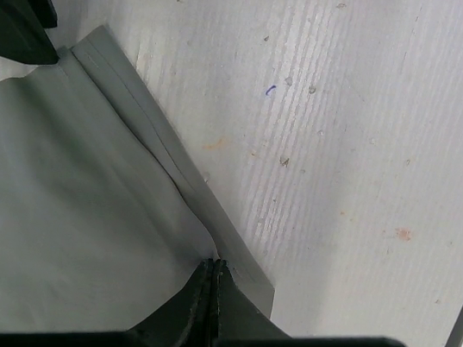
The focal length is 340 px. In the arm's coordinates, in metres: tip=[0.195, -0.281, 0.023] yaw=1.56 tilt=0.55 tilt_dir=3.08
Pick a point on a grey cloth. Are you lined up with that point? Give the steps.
Grey cloth: at (88, 217)
Where the gripper would land: (216, 255)
Offset right in the picture ≈ -0.056 m
Offset up in the picture ≈ 0.020 m
Picture right, in the arm's axes = (cos(yaw), sin(yaw)) = (cos(1.56), sin(1.56)) = (0.011, 1.000)
Picture up, in the arm's axes = (-sin(yaw), cos(yaw)) = (-1.000, 0.011)
Move = offset right × picture right + offset up × picture up = -0.056 × (0.011, 1.000) + 0.020 × (-1.000, 0.011) = (-0.021, -0.056) m
Goal = tip + move = (0.195, -0.281) + (-0.021, -0.056) = (0.174, -0.337) m
Distance to move = √((-0.021)² + (-0.056)²) = 0.060 m
Lined up (within 0.02 m)? 0.060 ≥ 0.02, so no
